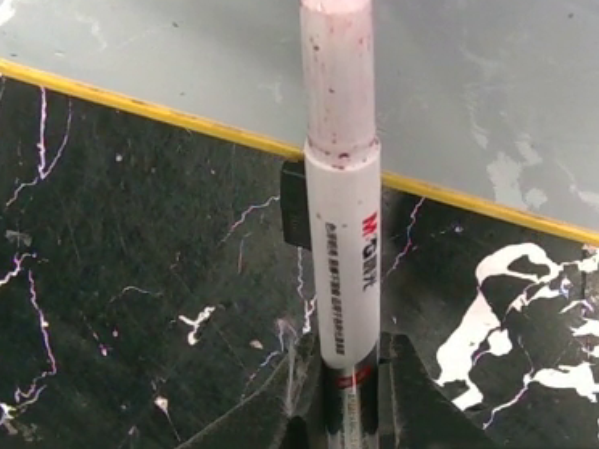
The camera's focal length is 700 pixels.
line length the surface at x=355, y=248 to the surface at x=361, y=79 - 1.0 inches
viewer distance to the surface at x=165, y=390 - 9.1 inches
range to the surface at x=361, y=79 - 3.2 inches
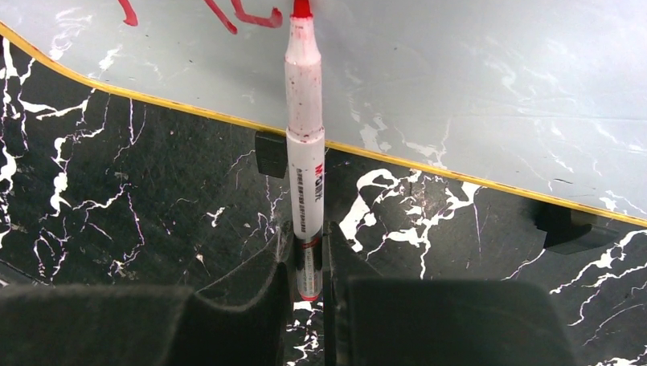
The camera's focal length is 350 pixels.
line length the surface at x=34, y=356 to the surface at x=62, y=144 - 8.8 inches
viewer distance to the surface at x=257, y=281 - 3.2 inches
range to the surface at x=62, y=144 - 8.2 inches
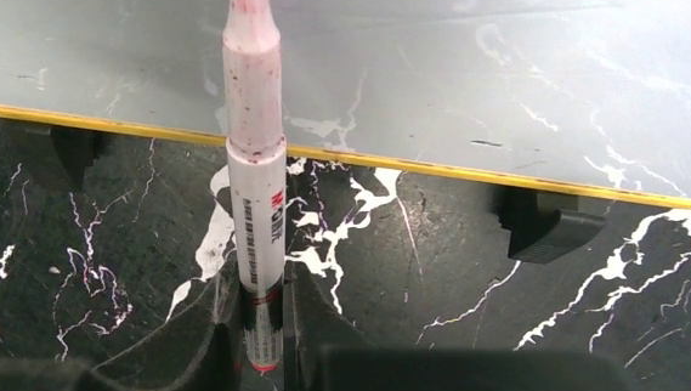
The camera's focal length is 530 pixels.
line length the surface at x=643, y=256 to the surface at x=123, y=137 - 7.2 inches
viewer distance to the surface at x=311, y=187 - 7.0 inches
range to the surface at x=221, y=362 - 3.0 inches
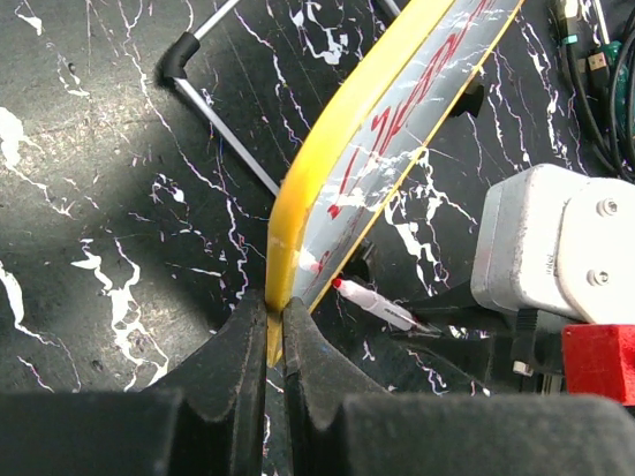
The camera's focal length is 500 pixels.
line length the surface at x=111, y=378 to the surface at x=57, y=470 - 9.5 inches
viewer distance to the surface at x=575, y=308 - 5.4 inches
range to the surface at x=70, y=65 - 9.1 inches
